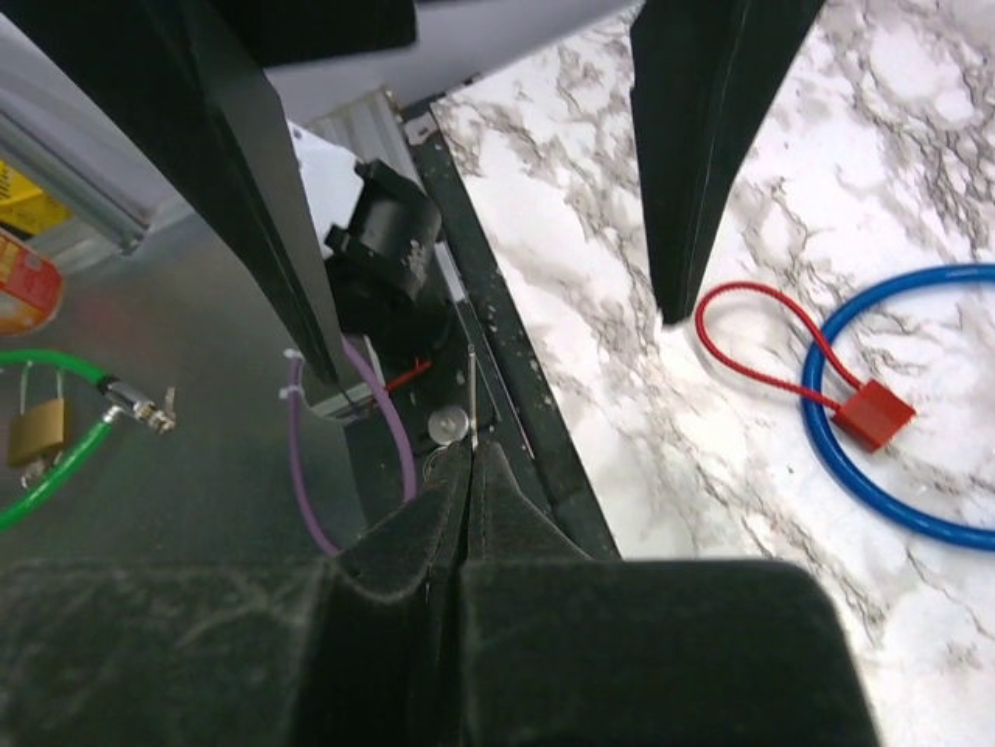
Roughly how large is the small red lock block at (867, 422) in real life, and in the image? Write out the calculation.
Real size ≈ 3.4 cm
Endpoints: (854, 438), (893, 393)
Size in the image = √((893 - 854)² + (438 - 393)²) = 60 px
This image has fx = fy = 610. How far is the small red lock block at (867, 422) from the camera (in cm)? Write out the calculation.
Depth = focal length × real size / size in the image = 610 × 3.4 / 60 = 34.6 cm
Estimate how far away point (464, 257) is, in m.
0.51
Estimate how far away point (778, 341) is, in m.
0.40
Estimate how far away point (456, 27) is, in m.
0.58
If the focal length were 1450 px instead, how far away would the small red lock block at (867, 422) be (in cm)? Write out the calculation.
Depth = focal length × real size / size in the image = 1450 × 3.4 / 60 = 82.2 cm
